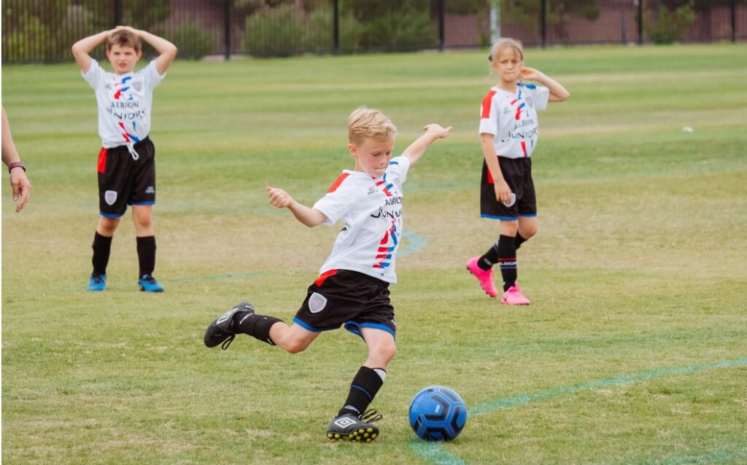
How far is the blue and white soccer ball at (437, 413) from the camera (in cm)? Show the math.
Edges: (408, 413), (467, 413)
Actual span ≈ 25.8 cm
Apparent span = 467 - 408 = 59 px
Focal length ≈ 2510 px
Depth = focal length * actual span / apparent span = 2510 * 25.8 / 59 = 1097.6 cm
